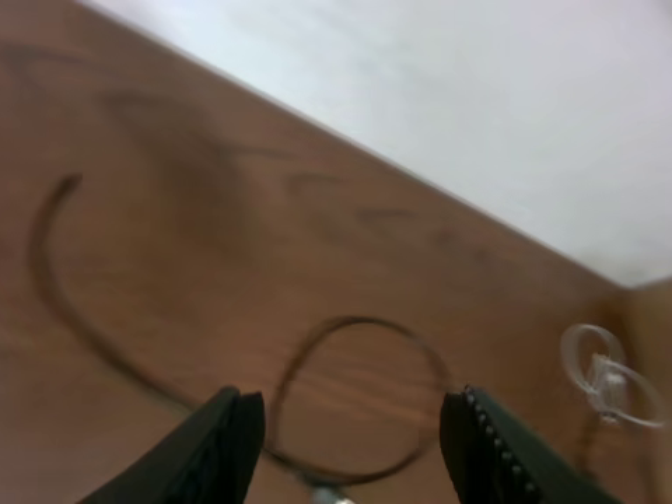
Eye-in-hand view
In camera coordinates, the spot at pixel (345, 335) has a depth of 51.8 centimeters.
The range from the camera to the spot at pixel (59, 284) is 38.0 centimeters.
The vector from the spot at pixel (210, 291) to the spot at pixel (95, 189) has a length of 13.9 centimeters.
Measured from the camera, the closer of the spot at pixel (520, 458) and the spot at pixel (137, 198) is the spot at pixel (520, 458).
